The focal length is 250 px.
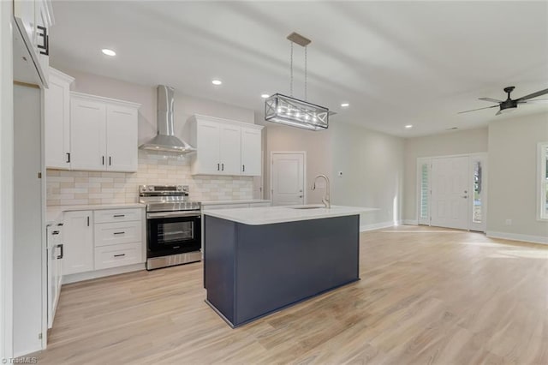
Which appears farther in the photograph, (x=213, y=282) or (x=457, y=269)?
(x=457, y=269)

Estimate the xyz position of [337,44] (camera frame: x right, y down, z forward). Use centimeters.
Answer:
(71, -154, 283)

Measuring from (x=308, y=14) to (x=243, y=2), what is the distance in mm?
600

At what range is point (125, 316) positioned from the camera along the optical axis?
240 cm

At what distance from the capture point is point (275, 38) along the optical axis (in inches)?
107

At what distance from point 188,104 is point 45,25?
2.68 meters

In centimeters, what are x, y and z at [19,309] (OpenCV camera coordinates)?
(-175, 88, 174)

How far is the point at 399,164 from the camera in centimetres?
817

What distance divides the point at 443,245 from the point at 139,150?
607 centimetres

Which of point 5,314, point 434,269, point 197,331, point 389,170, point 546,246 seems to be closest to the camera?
point 5,314

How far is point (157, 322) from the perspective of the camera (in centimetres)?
229

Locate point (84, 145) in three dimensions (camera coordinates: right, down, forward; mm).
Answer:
(-2544, -500, 3387)

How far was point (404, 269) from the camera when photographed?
373 cm

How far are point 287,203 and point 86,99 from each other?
14.5 feet

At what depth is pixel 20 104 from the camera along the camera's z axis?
172 cm

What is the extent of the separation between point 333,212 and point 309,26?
1888 mm

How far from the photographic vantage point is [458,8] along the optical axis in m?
2.25

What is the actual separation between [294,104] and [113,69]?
2.65 metres

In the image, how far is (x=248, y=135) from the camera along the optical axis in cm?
498

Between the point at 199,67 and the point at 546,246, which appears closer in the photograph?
the point at 199,67

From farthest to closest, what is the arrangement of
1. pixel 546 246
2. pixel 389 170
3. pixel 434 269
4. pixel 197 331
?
1. pixel 389 170
2. pixel 546 246
3. pixel 434 269
4. pixel 197 331

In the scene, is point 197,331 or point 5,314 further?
point 197,331

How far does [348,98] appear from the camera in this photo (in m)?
4.63
